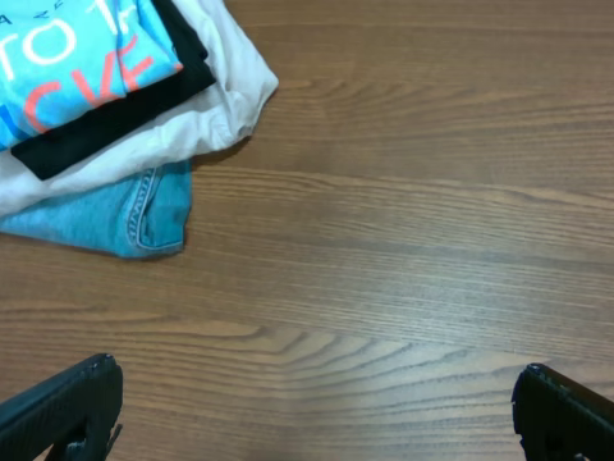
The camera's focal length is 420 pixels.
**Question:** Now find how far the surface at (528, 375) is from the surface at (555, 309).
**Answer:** About 32.1 centimetres.

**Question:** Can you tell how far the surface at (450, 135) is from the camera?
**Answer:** It's roughly 43.5 centimetres from the lens.

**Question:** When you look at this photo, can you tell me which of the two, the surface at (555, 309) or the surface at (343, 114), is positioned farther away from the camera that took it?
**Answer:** The surface at (343, 114) lies farther out.

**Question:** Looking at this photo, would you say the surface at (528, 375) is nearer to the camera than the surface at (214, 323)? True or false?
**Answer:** true

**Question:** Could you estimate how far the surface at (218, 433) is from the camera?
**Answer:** Approximately 34.8 centimetres.

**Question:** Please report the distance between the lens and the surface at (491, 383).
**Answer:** 34.1 centimetres.

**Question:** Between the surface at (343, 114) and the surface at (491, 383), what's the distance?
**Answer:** About 30.3 centimetres.

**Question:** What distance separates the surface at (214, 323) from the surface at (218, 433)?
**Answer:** Estimated: 9.2 centimetres.

